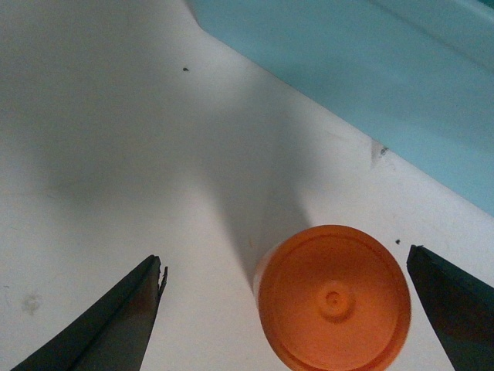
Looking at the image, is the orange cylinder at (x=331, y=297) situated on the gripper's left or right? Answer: right
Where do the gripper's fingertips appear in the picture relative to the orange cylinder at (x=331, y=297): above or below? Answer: above
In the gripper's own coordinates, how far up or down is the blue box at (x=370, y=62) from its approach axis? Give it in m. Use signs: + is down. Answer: -0.052
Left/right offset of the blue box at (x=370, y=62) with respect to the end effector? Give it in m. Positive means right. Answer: 0.044
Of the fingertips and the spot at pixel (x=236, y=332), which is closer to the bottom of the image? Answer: the spot at pixel (x=236, y=332)
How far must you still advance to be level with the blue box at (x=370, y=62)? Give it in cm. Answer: 6.3
